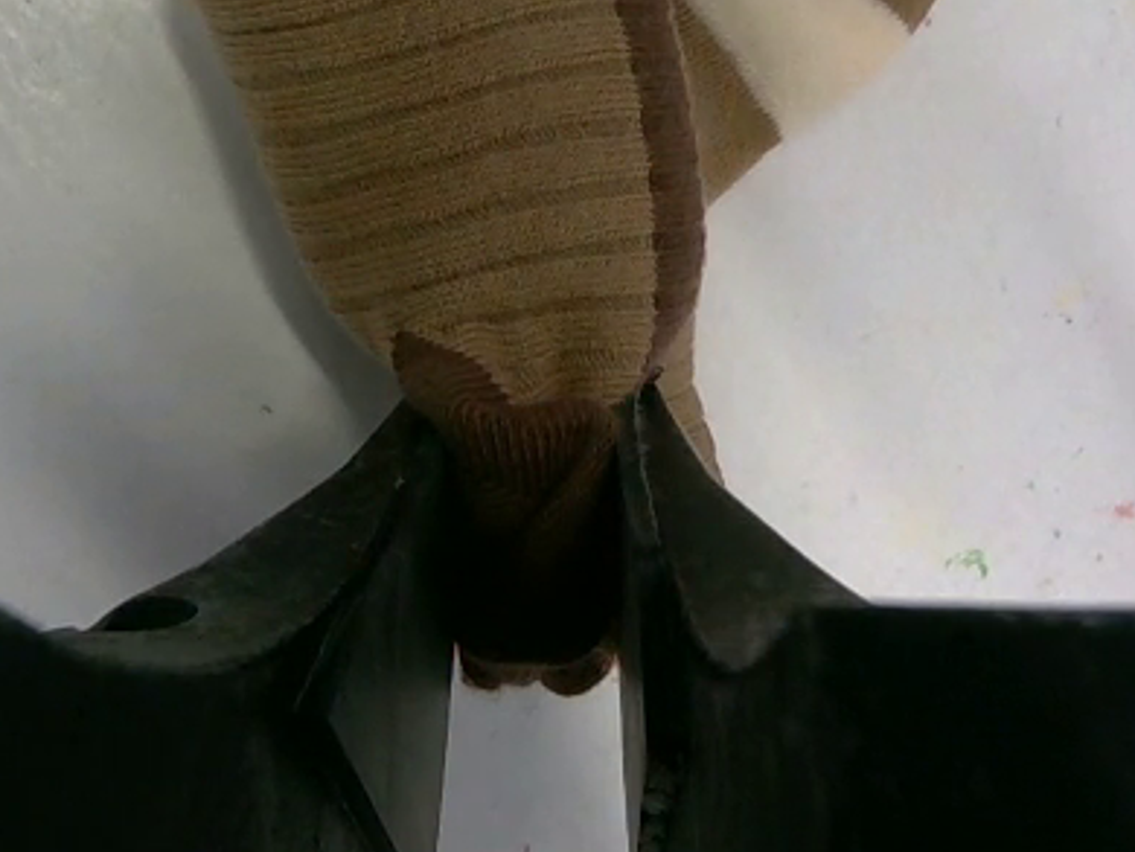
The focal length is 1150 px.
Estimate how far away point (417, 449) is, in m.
0.114
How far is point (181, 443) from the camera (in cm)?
14.6
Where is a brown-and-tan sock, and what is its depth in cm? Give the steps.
Pixel: (449, 50)
Edge pixels: (341, 316), (695, 175)
Span in pixels = √((695 - 341)² + (316 - 175)²) = 381 px
True span ≈ 4.3 cm
Depth = focal length · true span / span in pixels = 1150 · 4.3 / 381 = 13.0 cm
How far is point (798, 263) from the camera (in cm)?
18.4
